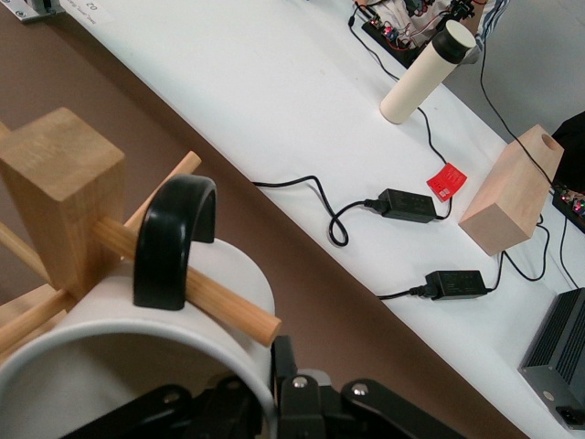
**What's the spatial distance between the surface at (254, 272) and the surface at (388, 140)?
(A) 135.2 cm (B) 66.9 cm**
B

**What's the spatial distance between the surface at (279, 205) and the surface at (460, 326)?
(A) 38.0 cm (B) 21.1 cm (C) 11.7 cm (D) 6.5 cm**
A

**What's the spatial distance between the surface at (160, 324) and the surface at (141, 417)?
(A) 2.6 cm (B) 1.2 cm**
A

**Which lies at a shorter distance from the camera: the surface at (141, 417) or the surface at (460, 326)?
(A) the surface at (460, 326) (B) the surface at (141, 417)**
B

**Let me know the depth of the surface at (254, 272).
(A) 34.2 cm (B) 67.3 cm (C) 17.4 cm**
C

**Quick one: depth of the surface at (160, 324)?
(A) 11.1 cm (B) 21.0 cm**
A

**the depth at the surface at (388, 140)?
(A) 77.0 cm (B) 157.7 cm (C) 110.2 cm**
A

